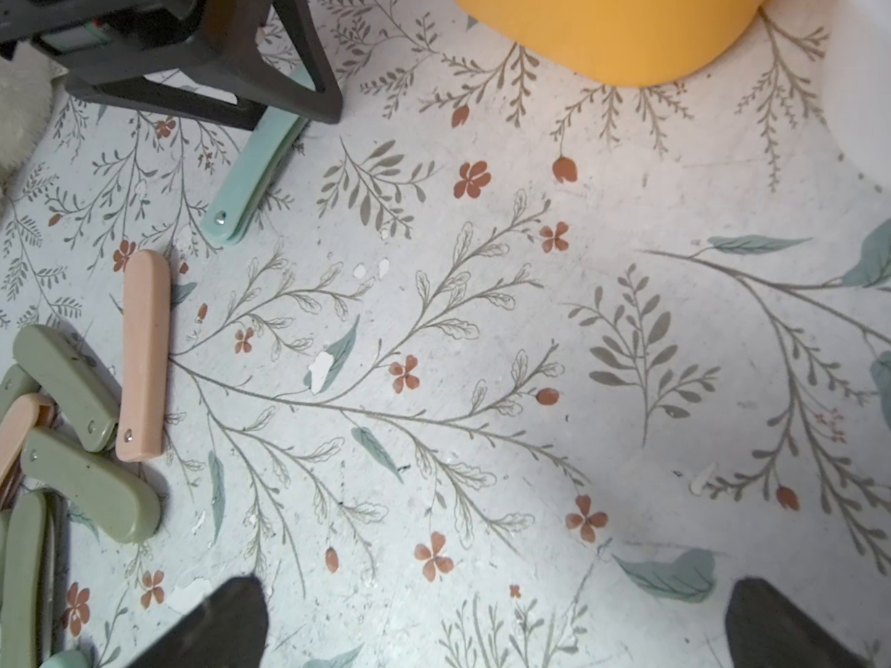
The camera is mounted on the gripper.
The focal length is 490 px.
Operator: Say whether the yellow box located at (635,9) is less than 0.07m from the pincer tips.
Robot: no
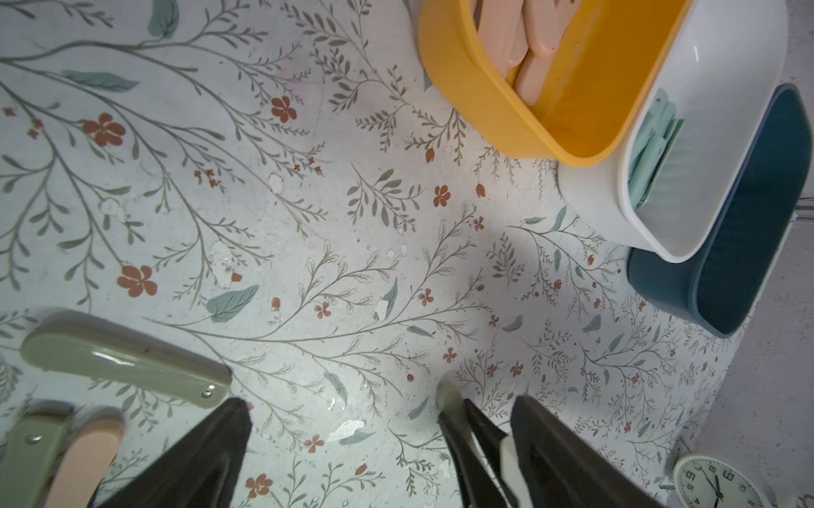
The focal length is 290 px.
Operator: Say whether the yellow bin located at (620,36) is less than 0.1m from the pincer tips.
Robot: no
